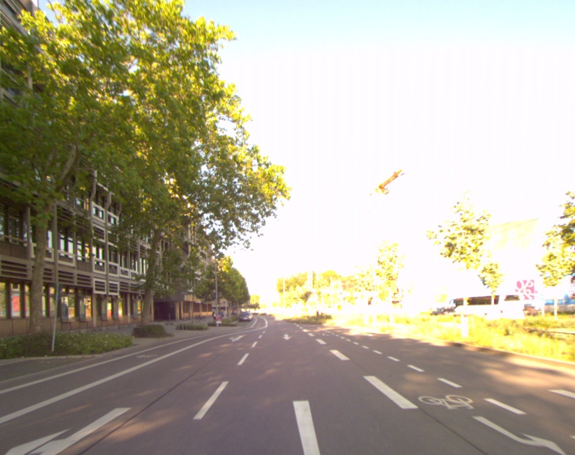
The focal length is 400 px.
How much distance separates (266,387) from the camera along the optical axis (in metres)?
8.10

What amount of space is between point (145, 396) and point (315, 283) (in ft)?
146

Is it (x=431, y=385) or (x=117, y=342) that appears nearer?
(x=431, y=385)

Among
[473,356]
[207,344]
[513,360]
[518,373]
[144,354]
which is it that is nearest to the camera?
[518,373]

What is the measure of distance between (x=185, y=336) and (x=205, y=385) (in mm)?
19338

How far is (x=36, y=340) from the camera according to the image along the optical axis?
49.0 ft

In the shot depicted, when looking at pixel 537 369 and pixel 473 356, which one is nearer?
pixel 537 369

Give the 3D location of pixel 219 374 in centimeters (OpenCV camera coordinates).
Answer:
(-187, 393, 1030)

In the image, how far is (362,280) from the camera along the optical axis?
1329 inches

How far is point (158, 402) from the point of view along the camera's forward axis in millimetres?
7145

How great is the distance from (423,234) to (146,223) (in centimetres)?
1783

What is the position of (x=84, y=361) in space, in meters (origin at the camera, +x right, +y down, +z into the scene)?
(-7.59, 4.93, 14.11)

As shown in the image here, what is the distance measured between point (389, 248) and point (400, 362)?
15.8m

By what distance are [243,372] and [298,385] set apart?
2702mm

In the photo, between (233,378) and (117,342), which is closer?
(233,378)

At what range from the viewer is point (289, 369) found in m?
10.4

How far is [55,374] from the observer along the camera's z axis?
1140cm

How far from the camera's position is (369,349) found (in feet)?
47.8

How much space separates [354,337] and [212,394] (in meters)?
13.9

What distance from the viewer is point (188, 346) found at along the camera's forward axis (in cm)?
1942

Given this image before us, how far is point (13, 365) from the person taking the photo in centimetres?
1280

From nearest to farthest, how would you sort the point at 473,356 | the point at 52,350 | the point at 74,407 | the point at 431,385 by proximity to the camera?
the point at 74,407 < the point at 431,385 < the point at 473,356 < the point at 52,350

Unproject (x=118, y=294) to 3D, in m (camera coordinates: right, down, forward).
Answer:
(-14.19, 5.62, 32.90)
